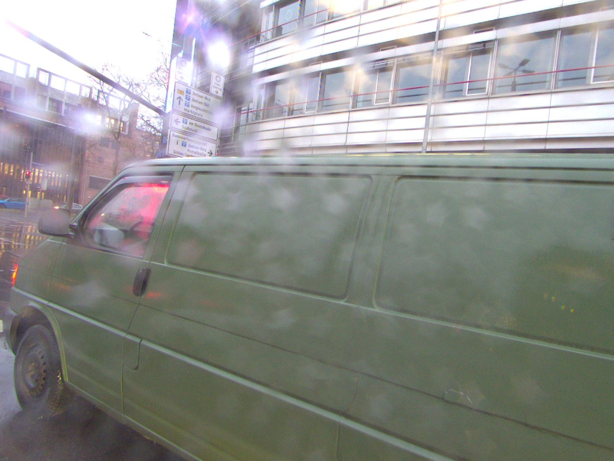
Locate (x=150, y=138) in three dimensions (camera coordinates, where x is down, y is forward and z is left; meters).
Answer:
(-3.51, 15.50, 6.23)

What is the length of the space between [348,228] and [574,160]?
0.85 metres

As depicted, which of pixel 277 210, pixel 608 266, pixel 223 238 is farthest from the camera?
pixel 223 238

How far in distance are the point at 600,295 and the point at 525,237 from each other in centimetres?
33

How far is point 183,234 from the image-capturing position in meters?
2.09

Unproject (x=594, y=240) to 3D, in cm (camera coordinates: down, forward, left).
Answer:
(3, 105, -83)

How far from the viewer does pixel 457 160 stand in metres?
1.40

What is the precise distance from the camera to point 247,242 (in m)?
1.71

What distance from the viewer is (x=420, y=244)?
1.41m

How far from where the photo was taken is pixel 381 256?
4.35ft

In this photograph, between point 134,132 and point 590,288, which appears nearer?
point 590,288

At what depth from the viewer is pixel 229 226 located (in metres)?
1.89

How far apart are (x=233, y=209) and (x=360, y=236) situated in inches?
30.6

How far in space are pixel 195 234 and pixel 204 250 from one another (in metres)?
0.11

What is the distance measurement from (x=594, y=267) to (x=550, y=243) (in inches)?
5.0

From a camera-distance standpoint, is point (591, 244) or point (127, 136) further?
point (127, 136)

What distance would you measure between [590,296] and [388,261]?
66cm

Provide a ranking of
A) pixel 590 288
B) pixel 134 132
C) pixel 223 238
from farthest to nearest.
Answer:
pixel 134 132, pixel 223 238, pixel 590 288

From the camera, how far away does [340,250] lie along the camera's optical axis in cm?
158

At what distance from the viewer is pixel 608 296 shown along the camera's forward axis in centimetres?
97

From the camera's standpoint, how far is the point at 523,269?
112 cm

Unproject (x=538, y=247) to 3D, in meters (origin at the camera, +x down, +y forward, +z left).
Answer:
(0.05, 1.13, -0.71)

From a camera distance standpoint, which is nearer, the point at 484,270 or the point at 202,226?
the point at 484,270
